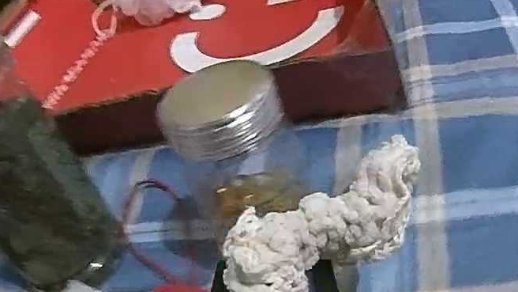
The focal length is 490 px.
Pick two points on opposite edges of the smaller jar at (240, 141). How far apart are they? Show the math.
Physical size: about 3.7 cm
Endpoints: (185, 166), (286, 122)
Size in pixels = sqrt((286 - 185)^2 + (166 - 122)^2) = 110 px
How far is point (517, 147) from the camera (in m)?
0.202
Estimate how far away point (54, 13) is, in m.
0.473
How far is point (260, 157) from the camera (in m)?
0.158
